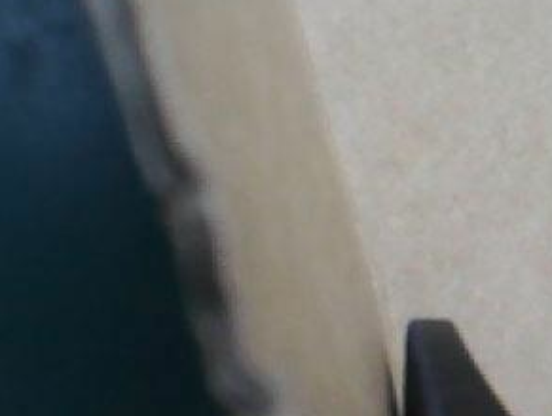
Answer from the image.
> Say the depth of point (486, 171).
Options: 224mm | 407mm
224mm
> For the log: distance between point (507, 270) and point (530, 219)? Use mm.
14mm
> How far from the camera would you say point (541, 130) is?
Options: 225mm | 1965mm | 464mm | 955mm
225mm
